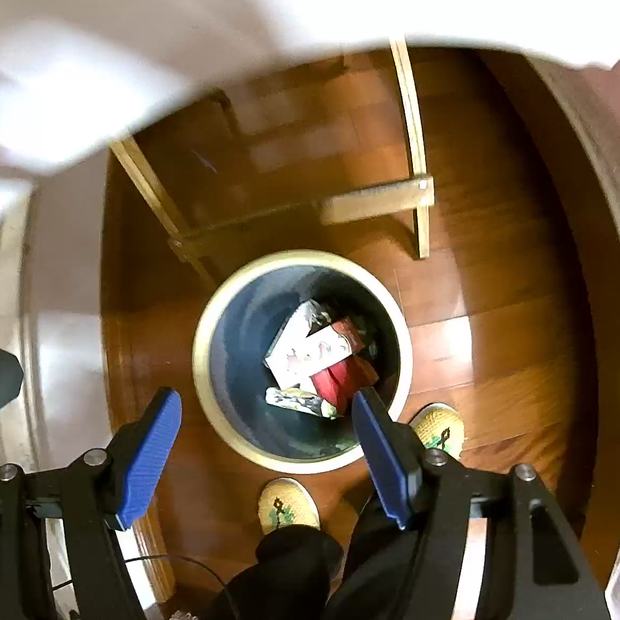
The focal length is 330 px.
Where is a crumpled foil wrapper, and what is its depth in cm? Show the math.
Pixel: (300, 401)
Edges: (265, 392), (336, 409)
Span in pixels = sqrt((336 - 265)^2 + (409 - 392)^2) = 73 px
Physical span ≈ 11.1 cm
Depth = focal length * physical span / span in pixels = 330 * 11.1 / 73 = 50.2 cm
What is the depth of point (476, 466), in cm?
45.1
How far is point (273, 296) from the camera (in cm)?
42.9
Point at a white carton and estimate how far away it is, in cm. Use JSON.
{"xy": [307, 357], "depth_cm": 47.6}
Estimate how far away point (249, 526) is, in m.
0.57
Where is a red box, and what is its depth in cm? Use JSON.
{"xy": [337, 383], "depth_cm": 48.4}
